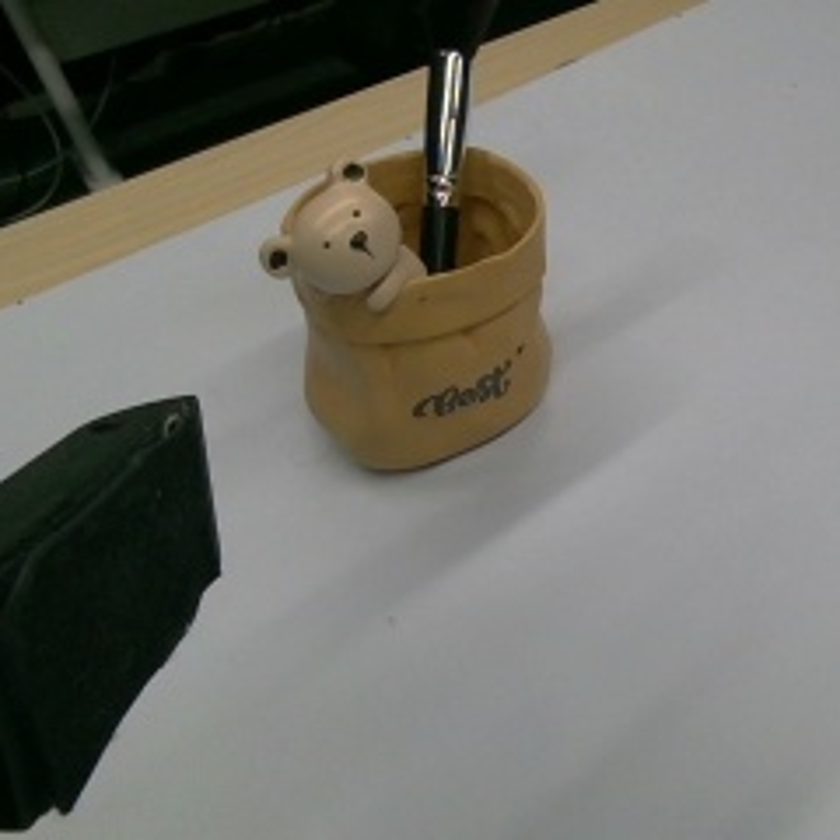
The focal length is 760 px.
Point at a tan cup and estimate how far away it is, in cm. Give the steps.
Position in the image: (425, 372)
Opposite edges: (317, 419), (543, 248)
Apparent span = sqrt((543 - 317)^2 + (419 - 248)^2) = 283 px
True span: about 9.1 cm
Depth = focal length * true span / apparent span = 760 * 9.1 / 283 = 24.4 cm
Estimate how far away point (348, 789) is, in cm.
19.0
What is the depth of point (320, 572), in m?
0.232
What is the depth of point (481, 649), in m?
0.211
